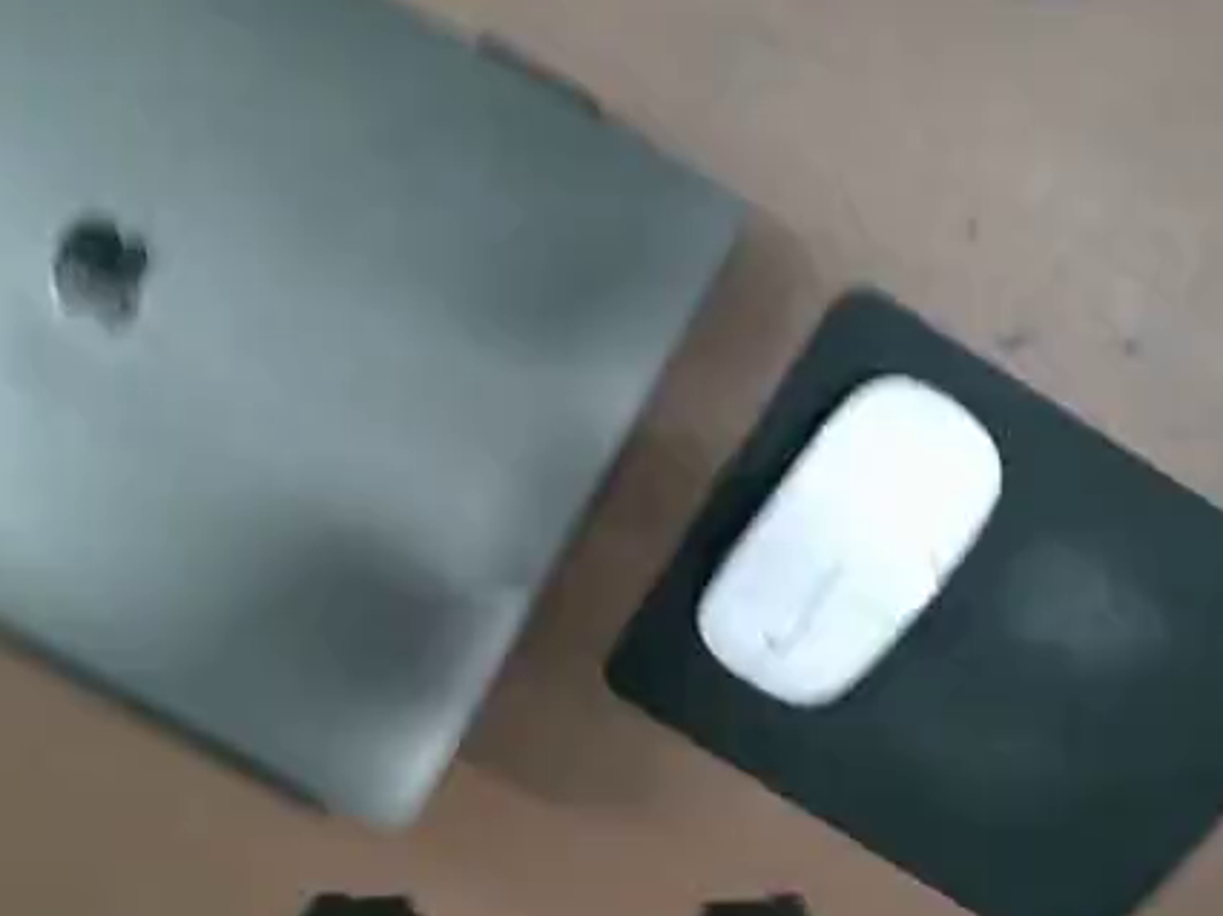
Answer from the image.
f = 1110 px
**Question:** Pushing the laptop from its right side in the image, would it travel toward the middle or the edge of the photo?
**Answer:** The edge.

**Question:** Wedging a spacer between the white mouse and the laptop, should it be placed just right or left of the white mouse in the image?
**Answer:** Left.

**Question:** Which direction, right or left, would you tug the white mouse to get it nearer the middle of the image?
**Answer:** Left.

